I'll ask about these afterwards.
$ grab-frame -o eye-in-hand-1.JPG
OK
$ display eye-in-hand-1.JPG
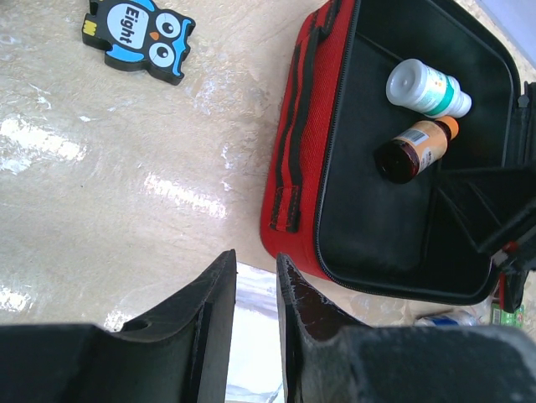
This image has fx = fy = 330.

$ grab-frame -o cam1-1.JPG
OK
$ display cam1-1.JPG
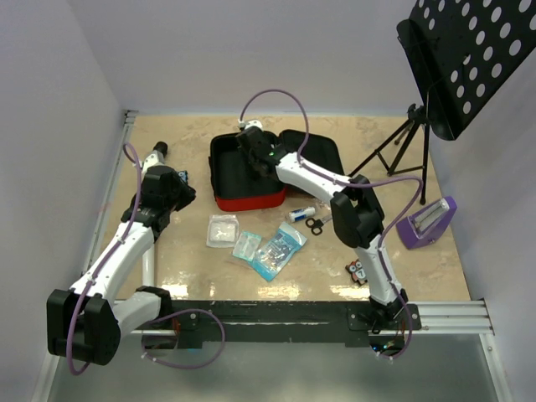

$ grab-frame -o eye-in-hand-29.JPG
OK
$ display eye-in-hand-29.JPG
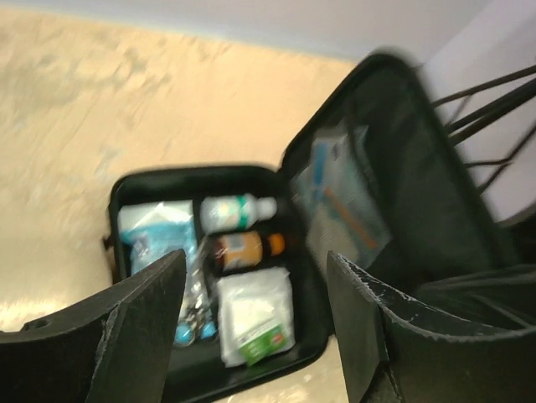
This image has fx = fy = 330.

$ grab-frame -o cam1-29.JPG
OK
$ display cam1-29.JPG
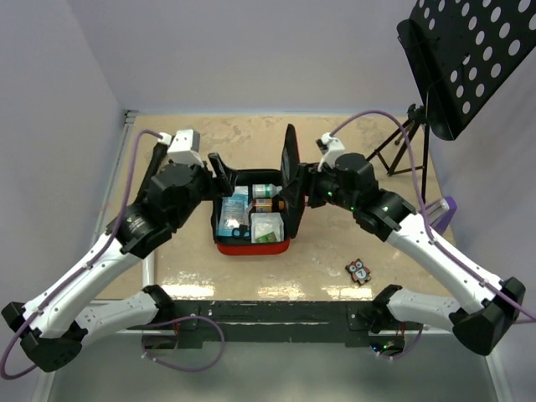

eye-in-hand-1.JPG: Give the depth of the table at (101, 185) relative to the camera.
232 millimetres
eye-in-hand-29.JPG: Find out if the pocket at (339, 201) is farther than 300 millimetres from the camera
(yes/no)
Yes
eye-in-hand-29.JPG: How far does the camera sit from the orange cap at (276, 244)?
456 millimetres
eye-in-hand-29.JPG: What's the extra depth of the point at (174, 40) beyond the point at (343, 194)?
205 millimetres
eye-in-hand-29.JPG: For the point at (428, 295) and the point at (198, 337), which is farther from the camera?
The point at (198, 337)
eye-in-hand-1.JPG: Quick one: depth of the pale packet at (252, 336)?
279 millimetres
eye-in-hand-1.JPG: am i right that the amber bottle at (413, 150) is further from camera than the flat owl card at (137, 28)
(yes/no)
Yes
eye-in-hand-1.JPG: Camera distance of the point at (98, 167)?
232 millimetres
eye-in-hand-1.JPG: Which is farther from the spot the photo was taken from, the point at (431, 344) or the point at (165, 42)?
The point at (165, 42)
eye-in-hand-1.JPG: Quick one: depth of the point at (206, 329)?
84 millimetres
